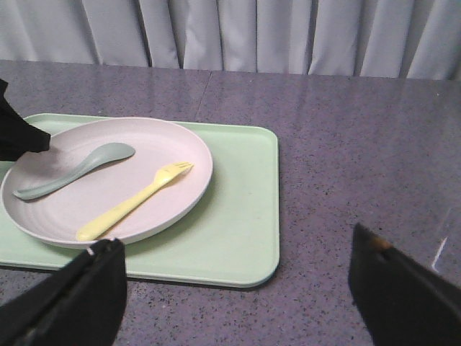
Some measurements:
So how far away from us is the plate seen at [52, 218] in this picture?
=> The distance from the camera to the plate is 37.5 cm.
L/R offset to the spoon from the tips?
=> I need to move sideways to line up with the spoon, and the move is 15.3 cm to the left.
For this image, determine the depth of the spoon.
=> Looking through the camera, the spoon is about 44.9 cm away.
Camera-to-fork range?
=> The fork appears at a camera distance of 42.3 cm.
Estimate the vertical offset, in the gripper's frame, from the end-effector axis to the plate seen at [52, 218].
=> For the arm to point straight at the plate seen at [52, 218], its up/down shift in the end effector's frame is 11.3 cm down.
